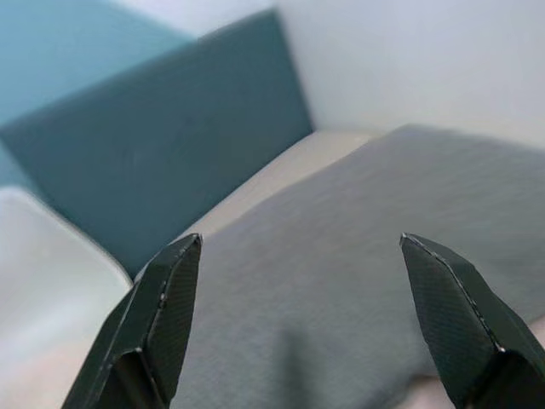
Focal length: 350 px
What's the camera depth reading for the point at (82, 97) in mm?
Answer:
About 886mm
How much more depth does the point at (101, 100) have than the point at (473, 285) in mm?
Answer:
About 817mm
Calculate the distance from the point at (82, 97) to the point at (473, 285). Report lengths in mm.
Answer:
About 1012mm
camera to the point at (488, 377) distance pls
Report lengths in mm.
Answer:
About 71mm
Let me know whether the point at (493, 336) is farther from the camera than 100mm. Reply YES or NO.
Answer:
NO
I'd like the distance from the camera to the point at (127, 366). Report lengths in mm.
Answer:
About 65mm
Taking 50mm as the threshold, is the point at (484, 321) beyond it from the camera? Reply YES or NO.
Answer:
YES
